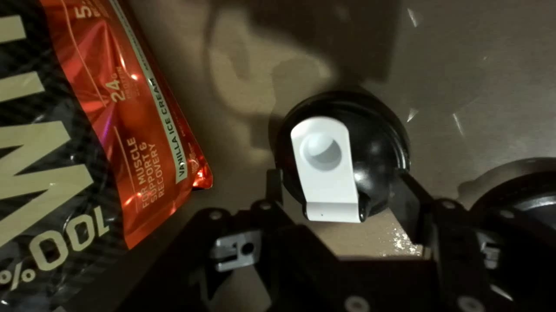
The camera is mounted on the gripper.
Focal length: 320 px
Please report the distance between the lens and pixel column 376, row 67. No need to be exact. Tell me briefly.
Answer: Somewhere near 8 inches.
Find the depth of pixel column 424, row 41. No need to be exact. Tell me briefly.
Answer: Roughly 7 inches.
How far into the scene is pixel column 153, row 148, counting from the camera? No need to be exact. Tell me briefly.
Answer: 9 inches or so.
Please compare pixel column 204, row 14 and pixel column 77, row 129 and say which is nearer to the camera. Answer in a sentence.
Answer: The closer one is pixel column 77, row 129.
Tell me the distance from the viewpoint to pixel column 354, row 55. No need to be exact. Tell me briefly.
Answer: 8 inches, roughly.
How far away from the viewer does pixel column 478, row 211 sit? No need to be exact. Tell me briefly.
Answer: Around 8 inches.
